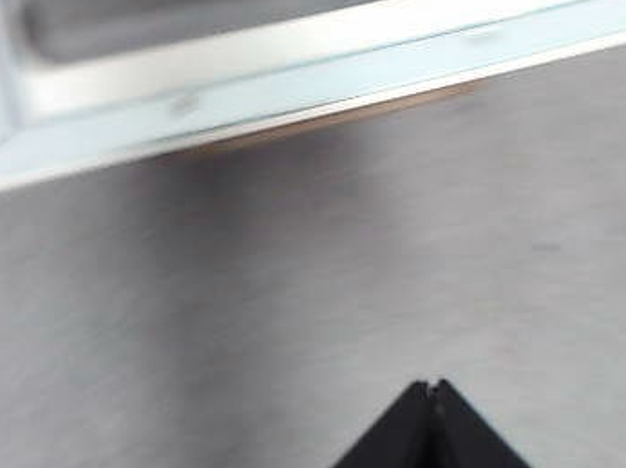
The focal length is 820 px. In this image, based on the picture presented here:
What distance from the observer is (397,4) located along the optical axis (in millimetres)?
339

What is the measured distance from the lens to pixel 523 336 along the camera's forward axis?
0.342 metres

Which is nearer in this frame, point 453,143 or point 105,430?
point 105,430

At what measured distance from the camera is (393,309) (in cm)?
34.6

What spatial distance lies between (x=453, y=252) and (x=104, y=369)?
0.491ft

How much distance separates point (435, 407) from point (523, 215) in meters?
0.254

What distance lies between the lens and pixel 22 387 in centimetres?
33.9

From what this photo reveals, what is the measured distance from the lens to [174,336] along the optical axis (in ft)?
1.125

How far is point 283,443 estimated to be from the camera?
1.087 feet

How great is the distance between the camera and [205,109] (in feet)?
1.059

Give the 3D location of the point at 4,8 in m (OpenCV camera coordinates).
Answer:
(-0.129, -0.096, 0.373)

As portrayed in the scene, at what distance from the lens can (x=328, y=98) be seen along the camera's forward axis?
32.2cm

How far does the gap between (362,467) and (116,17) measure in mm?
321

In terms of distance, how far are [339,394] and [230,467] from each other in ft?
0.164

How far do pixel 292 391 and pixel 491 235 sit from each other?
0.108 meters

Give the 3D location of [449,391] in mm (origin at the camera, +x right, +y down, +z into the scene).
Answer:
(20, 24, 122)

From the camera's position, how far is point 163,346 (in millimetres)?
342

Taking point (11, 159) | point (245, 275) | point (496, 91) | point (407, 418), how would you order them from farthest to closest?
point (496, 91) > point (245, 275) > point (11, 159) > point (407, 418)

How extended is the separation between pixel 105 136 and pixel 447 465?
25.2cm

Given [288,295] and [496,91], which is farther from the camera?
[496,91]

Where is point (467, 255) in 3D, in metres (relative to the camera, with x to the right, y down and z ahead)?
(0.067, 0.009, 0.352)

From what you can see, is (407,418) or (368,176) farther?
(368,176)

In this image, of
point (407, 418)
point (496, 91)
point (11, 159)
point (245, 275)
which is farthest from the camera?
point (496, 91)
